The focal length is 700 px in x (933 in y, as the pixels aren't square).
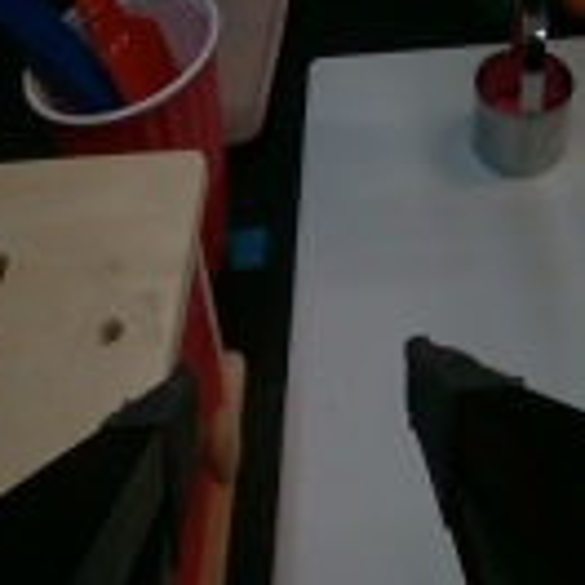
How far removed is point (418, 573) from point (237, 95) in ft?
0.94

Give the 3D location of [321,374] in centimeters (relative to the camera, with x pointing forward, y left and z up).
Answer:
(34.9, -1.4, -3.1)

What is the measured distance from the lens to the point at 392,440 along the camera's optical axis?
324 mm

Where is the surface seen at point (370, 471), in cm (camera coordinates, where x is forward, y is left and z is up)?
(31.7, -3.5, -6.1)

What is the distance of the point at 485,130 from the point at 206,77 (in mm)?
167

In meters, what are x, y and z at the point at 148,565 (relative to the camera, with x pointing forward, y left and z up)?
(0.116, 0.024, -0.034)

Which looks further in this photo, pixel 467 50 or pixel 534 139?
pixel 467 50

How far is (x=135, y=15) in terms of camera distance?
1.294 ft

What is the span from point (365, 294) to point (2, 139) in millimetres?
289

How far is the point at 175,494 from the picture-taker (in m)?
0.13

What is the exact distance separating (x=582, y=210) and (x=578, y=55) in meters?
0.12

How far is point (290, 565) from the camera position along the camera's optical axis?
298 mm

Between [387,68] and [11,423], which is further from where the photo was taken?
[387,68]

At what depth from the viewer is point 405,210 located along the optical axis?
0.40 meters

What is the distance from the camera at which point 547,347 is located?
1.119 feet

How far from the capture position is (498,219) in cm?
39.1

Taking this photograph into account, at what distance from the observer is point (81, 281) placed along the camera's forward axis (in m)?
0.26

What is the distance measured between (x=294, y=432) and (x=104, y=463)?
236 millimetres

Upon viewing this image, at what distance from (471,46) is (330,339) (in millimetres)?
221

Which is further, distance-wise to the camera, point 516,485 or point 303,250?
point 303,250

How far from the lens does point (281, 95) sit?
18.86 inches

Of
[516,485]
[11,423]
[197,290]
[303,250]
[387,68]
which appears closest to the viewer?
[516,485]

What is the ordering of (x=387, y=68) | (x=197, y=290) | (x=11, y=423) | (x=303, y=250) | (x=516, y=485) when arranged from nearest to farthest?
(x=516, y=485)
(x=11, y=423)
(x=197, y=290)
(x=303, y=250)
(x=387, y=68)
